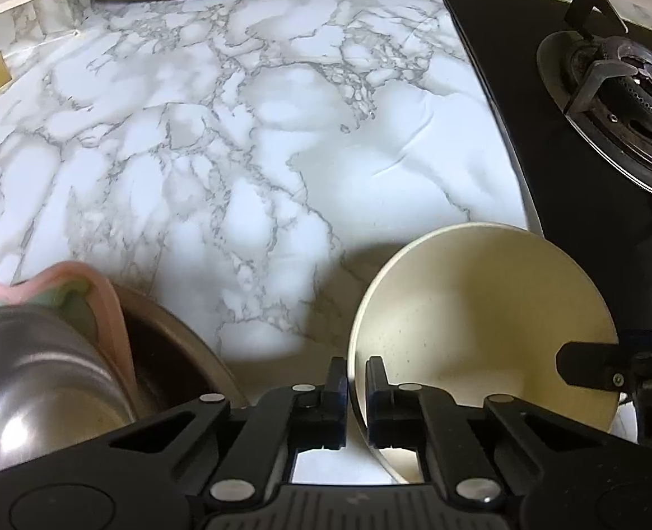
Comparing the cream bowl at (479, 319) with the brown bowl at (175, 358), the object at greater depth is the cream bowl.
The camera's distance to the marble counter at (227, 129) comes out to twenty-five centimetres.
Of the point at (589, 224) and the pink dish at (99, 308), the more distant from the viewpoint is the point at (589, 224).
